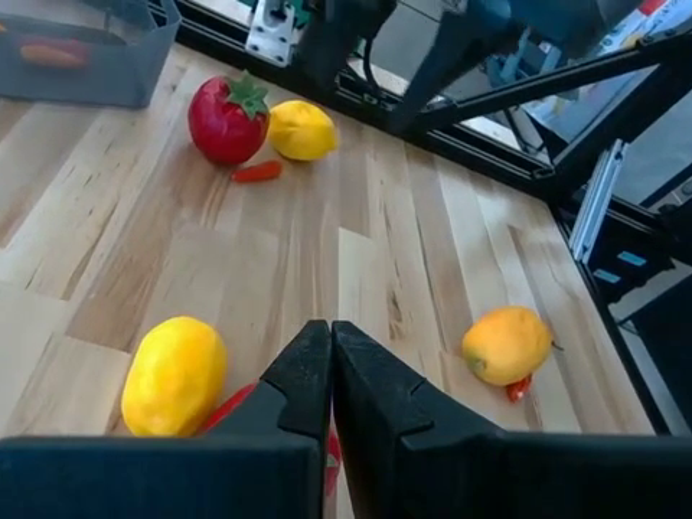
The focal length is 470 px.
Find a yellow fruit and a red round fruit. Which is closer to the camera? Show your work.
Yellow fruit: at (175, 382), depth ~ 22.1 cm
Red round fruit: at (228, 113), depth ~ 36.6 cm
Depths: 22.1 < 36.6
Closer: yellow fruit
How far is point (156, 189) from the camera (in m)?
0.357
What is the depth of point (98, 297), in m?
0.281
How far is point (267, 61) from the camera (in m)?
0.519
